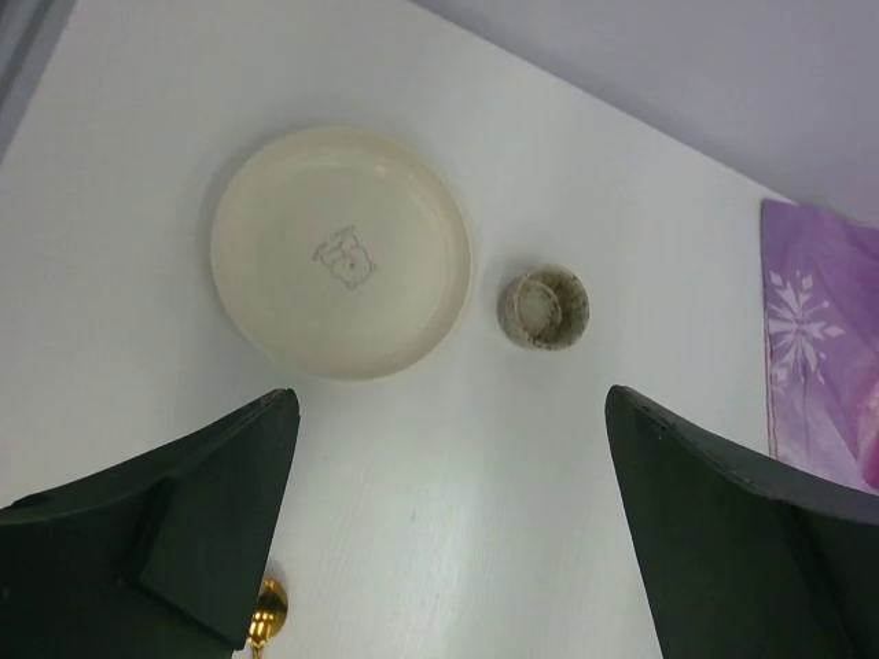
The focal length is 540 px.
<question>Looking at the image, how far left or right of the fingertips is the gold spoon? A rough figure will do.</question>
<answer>left by 0.13 m</answer>
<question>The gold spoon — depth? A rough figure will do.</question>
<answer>approximately 0.37 m</answer>
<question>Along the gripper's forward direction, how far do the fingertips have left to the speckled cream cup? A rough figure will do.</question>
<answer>approximately 0.25 m</answer>
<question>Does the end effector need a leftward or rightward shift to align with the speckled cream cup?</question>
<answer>right</answer>
